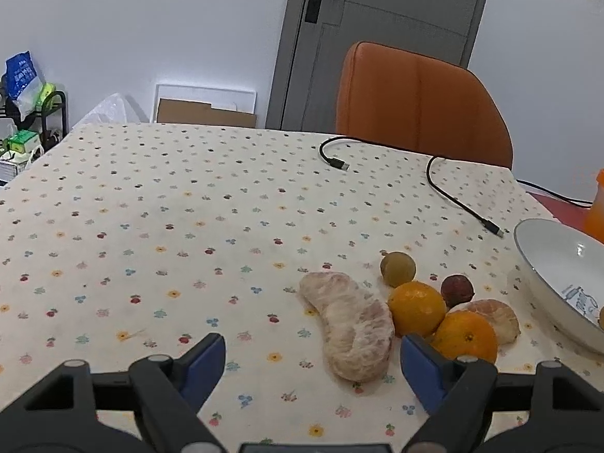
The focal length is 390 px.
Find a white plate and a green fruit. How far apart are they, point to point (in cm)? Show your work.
White plate: pixel (576, 273), depth ≈ 34.5 cm
Green fruit: pixel (397, 268), depth ≈ 27.3 cm
Difference across the image ≈ 22.3 cm
Depth difference = 34.5 - 27.3 = 7.2 cm
Total distance = √(difference across the image² + depth difference²) = √(22.3² + 7.2²) = 23.4 cm
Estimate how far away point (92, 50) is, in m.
1.333
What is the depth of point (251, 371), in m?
0.195
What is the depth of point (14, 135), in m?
1.239
